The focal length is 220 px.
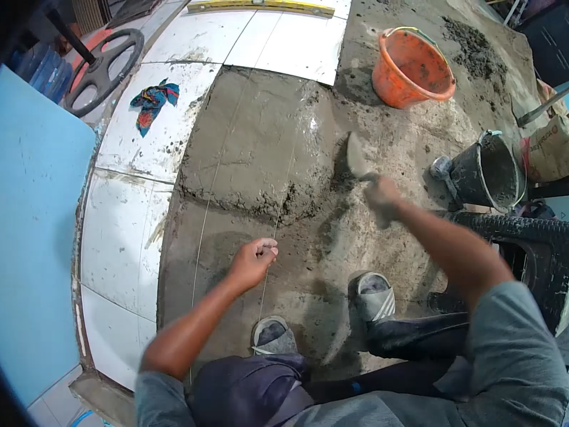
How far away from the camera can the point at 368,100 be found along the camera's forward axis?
2.032ft

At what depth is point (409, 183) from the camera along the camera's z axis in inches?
23.88

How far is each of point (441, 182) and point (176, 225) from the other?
875 millimetres

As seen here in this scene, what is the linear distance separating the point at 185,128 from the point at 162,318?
1.771 ft

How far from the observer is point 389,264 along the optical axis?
0.593m

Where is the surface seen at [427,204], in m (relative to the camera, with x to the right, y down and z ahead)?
(0.463, -0.029, 0.608)

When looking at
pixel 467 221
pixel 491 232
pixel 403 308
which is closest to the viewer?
pixel 491 232

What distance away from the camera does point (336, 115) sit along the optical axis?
60.1 cm

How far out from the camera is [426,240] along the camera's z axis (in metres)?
0.344

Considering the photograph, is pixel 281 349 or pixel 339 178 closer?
pixel 281 349

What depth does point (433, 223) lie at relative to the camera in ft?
1.074

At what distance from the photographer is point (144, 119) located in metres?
0.516

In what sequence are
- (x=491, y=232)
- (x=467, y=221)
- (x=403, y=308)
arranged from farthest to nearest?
1. (x=403, y=308)
2. (x=467, y=221)
3. (x=491, y=232)

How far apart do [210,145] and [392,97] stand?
0.570m

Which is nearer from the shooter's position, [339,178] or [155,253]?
[155,253]

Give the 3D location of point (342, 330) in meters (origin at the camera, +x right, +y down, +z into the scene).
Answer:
(0.169, 0.354, 0.576)

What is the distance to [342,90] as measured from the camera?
61.3 centimetres

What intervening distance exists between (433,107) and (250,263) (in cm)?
84.9

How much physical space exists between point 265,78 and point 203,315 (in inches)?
24.39

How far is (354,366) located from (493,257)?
0.578 metres

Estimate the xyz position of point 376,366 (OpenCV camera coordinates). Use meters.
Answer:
(0.305, 0.533, 0.575)

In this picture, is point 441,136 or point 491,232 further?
point 441,136

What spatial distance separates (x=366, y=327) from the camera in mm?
560
